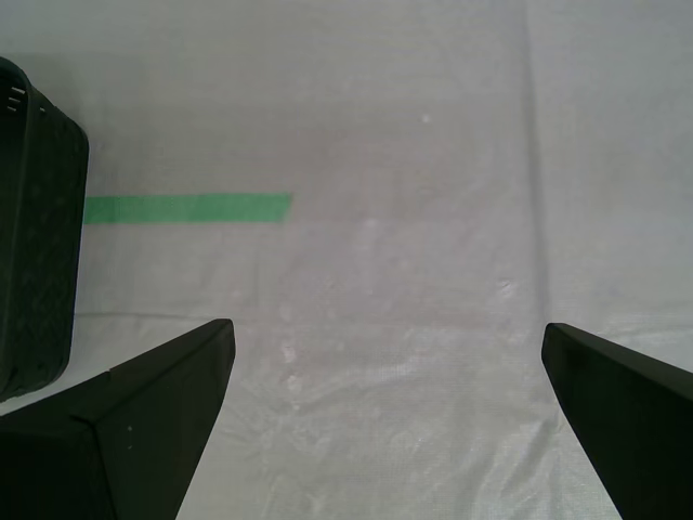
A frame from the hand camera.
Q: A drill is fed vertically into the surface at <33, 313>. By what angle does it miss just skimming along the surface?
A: Roughly 4 deg.
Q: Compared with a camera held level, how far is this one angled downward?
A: Roughly 83 deg.
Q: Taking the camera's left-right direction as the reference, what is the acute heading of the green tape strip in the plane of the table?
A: Roughly 1 deg.
